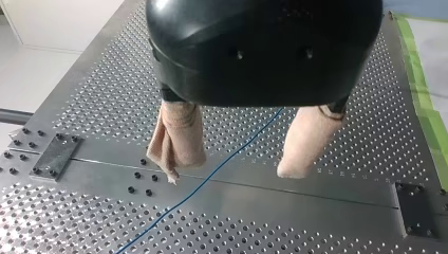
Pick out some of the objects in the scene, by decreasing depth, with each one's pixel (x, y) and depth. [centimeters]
green tape: [435, 133], 65.5 cm
metal plate: [51, 164], 56.2 cm

